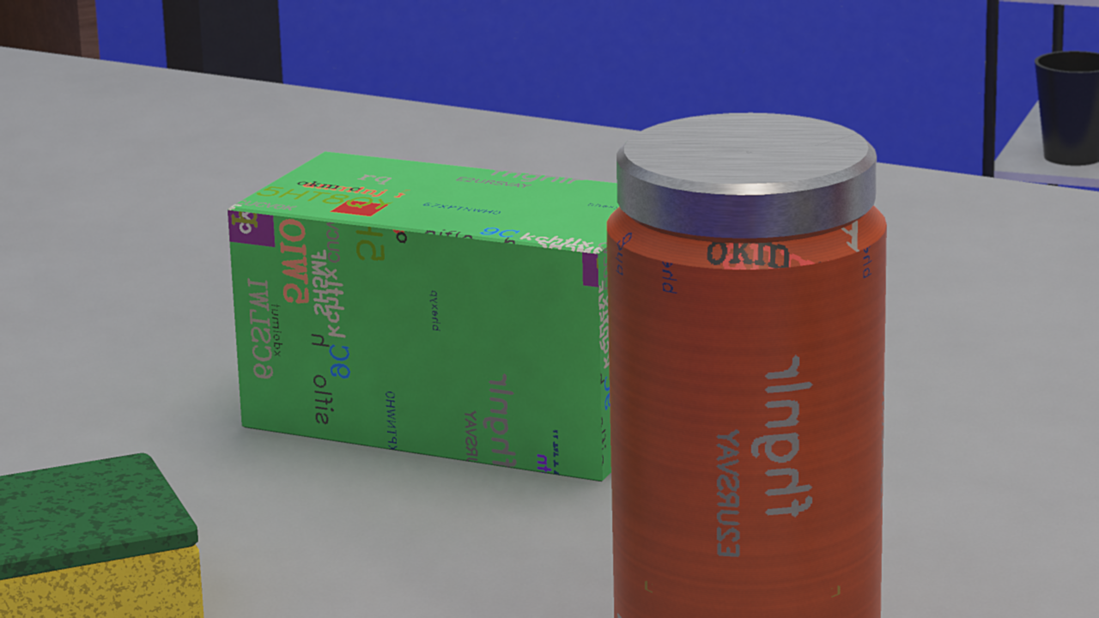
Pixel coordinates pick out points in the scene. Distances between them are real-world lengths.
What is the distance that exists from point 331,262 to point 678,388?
0.23 meters

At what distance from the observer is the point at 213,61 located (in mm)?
2461

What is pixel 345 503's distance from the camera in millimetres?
904

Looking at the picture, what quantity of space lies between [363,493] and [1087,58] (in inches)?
69.03

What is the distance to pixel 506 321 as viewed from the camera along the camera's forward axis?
0.91m

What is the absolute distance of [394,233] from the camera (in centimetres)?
91.5

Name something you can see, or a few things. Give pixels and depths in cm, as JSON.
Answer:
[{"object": "jar", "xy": [747, 370], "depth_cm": 71.1}]

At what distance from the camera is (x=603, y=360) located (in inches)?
35.48

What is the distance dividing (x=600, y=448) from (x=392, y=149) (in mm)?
375

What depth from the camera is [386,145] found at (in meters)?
1.26

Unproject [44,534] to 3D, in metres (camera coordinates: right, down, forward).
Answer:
(-0.140, 0.063, 0.809)

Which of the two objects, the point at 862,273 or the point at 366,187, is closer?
the point at 862,273

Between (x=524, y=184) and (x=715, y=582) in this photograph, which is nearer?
(x=715, y=582)

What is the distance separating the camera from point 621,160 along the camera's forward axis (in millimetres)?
724

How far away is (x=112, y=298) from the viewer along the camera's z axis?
1087 millimetres

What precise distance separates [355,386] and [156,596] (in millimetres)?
146

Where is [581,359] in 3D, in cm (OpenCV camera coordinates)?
(1.0, 1.6, 90.2)

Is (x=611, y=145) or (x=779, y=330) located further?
(x=611, y=145)
